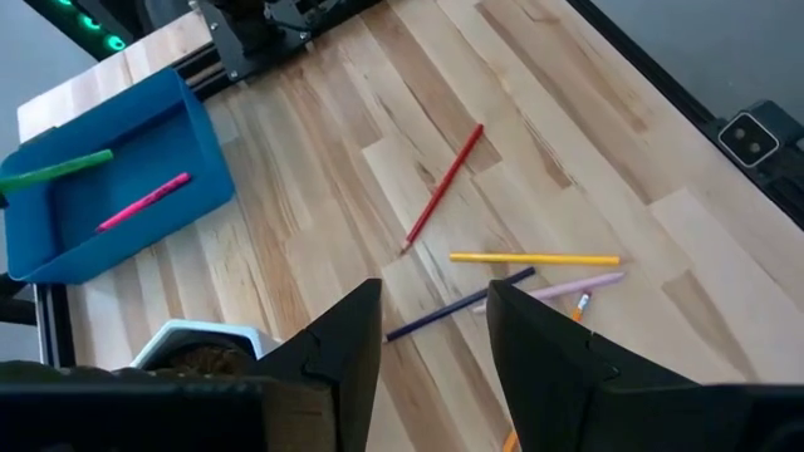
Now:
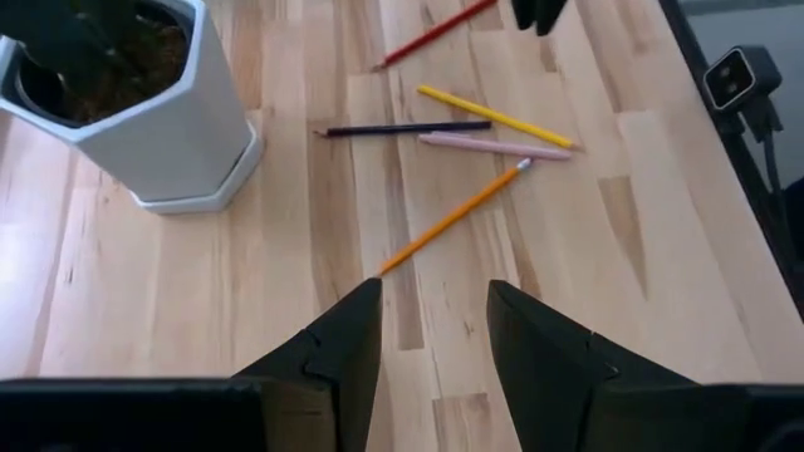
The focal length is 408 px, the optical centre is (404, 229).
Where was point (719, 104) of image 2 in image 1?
[747, 162]
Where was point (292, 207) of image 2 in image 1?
[387, 430]
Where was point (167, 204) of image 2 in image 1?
out of view
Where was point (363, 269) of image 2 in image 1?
out of view
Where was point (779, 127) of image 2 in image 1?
out of view
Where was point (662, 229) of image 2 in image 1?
[749, 315]
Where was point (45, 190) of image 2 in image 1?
out of view
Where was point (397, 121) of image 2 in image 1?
[446, 300]
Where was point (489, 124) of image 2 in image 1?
[532, 270]
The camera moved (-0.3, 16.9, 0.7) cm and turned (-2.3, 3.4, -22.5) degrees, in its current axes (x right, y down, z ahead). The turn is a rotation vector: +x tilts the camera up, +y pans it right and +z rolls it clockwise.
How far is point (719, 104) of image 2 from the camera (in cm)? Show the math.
Same point in image 1: (747, 162)
Lens distortion: small
Without the rotation = (747, 162) rotated by (2.3, -3.4, 22.5) degrees = (711, 275)
Parallax in y = 275 - 104 = 171 px
Pixels from centre = 275 - 229 = 46 px
Depth = (focal length * move down - pixels from centre * move ahead) / parallax = (408 * 16.9 - 46 * 0.7) / 171 = (6895.2 - 32.2) / 171 = 6863 / 171 = 40.1 cm
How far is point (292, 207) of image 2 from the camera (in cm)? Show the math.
Same point in image 1: (387, 430)
Lens distortion: small
Without the rotation = (387, 430) rotated by (2.3, -3.4, 22.5) degrees = (292, 386)
Parallax in y = 386 - 207 = 179 px
Pixels from centre = 386 - 229 = 157 px
Depth = (focal length * move down - pixels from centre * move ahead) / parallax = (408 * 16.9 - 157 * 0.7) / 179 = (6895.2 - 109.9) / 179 = 6785.3 / 179 = 37.9 cm
